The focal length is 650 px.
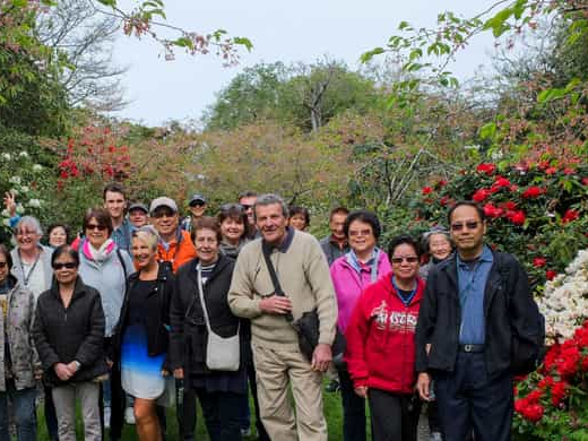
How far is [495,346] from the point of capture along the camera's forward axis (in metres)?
3.36

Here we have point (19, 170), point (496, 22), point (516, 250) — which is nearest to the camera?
point (496, 22)

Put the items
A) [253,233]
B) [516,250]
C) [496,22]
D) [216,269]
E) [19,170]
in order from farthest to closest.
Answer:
[19,170] → [516,250] → [253,233] → [216,269] → [496,22]

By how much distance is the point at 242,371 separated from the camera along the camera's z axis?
416cm

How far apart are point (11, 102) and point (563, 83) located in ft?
29.9

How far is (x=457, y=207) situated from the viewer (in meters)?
3.48

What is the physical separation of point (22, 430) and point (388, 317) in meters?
2.52

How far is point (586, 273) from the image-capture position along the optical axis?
5.61 metres

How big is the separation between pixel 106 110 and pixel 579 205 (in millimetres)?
22844

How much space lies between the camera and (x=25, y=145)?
10926 mm

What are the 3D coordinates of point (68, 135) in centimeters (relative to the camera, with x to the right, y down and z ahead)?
(-413, -156, 1172)

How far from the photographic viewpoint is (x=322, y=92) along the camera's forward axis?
30.5m

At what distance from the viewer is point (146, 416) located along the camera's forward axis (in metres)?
4.35

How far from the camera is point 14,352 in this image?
13.8 feet

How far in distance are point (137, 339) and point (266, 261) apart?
3.74ft

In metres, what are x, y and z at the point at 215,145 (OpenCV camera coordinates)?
(-2.19, -2.09, 18.02)

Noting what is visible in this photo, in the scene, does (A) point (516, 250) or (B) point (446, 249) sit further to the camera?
(A) point (516, 250)

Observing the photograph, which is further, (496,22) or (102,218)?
(102,218)

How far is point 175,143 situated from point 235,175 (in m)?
1.88

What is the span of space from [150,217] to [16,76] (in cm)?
473

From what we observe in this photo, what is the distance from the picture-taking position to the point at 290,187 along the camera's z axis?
16541mm

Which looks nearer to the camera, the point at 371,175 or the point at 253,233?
the point at 253,233

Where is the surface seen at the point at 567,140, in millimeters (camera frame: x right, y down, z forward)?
(1637, -479, 3973)
